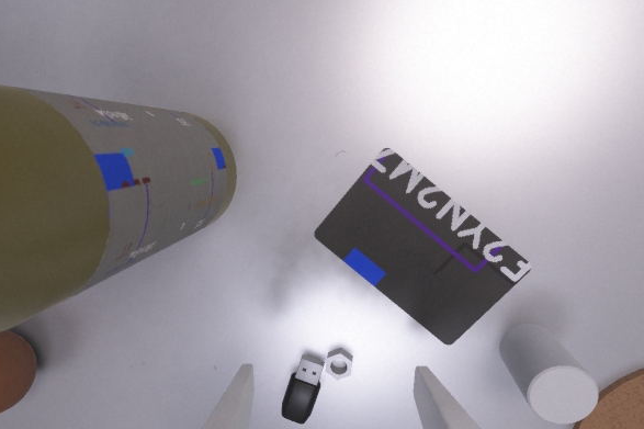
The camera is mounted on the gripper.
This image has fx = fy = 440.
In the gripper's forward direction, the gap from the tips to the nut measures 3 centimetres.
To line up with the card, the gripper must shift right.
The axial distance from the jaws to the plug is 3 centimetres.
The along-axis distance from the fingertips to the point at column 132, row 46 works out to 6 centimetres.
